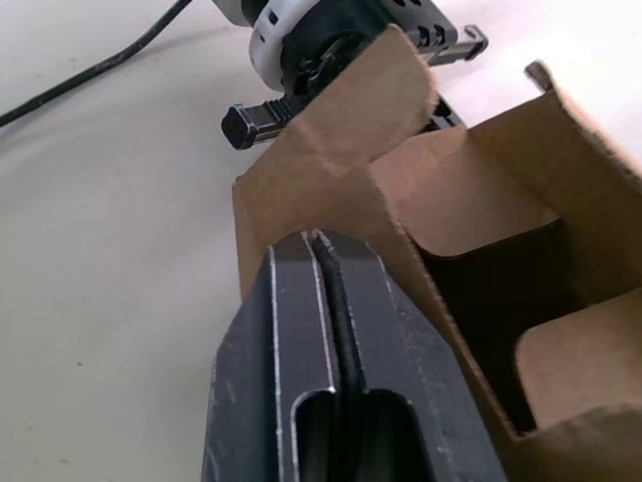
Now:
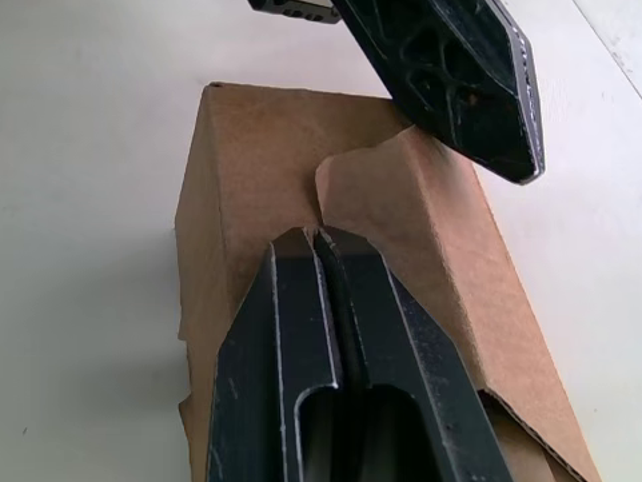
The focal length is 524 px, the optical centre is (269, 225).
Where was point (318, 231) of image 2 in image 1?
on the gripper
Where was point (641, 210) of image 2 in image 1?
out of view
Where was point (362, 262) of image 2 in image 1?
on the gripper
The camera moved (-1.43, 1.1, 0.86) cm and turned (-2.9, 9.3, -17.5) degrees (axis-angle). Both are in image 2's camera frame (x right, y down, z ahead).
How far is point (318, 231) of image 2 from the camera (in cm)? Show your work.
In image 1: it moves with the camera, so can't triangulate
Estimated depth ≈ 10.1 cm
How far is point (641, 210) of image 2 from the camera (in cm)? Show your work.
In image 1: out of view, so can't triangulate
Estimated depth ≈ 23.3 cm
